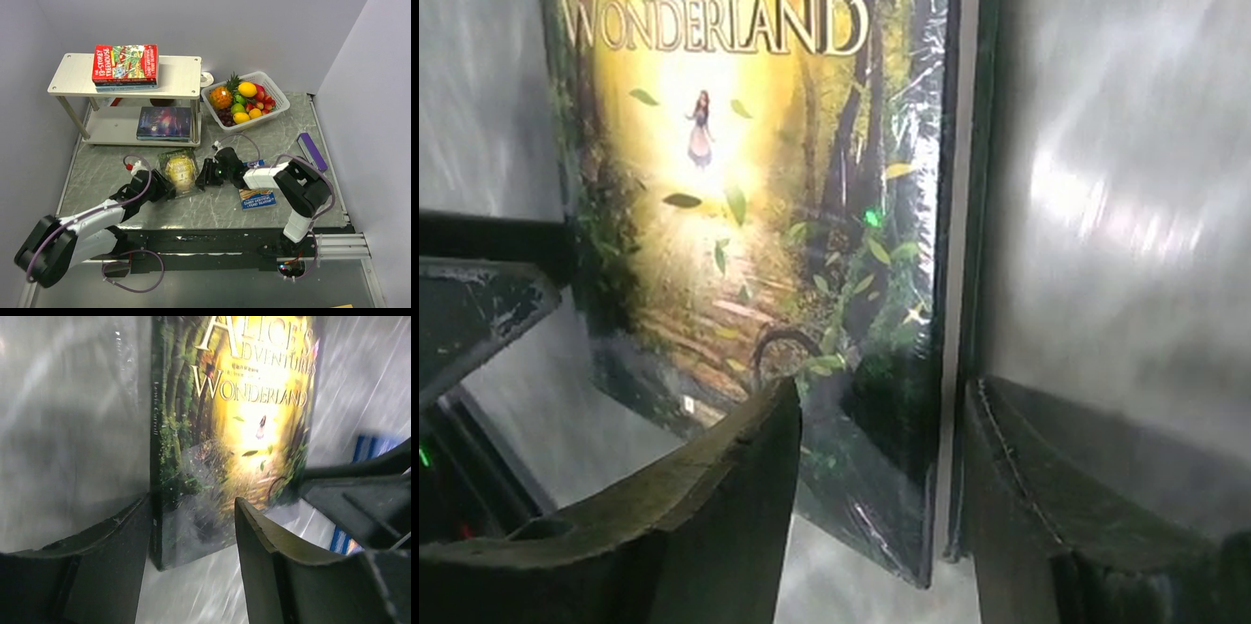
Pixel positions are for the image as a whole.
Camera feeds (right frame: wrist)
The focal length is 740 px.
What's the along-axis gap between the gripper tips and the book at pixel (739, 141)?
4.8 centimetres from the fingertips.
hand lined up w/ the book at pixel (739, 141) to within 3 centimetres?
No.
